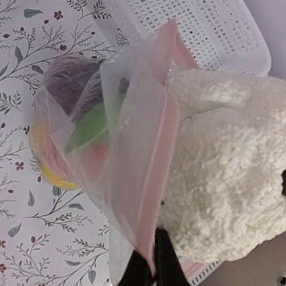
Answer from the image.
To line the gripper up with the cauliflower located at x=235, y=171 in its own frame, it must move 29 mm up.
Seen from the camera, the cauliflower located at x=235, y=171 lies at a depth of 90 mm.
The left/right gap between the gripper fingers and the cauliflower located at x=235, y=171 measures 34 mm right.
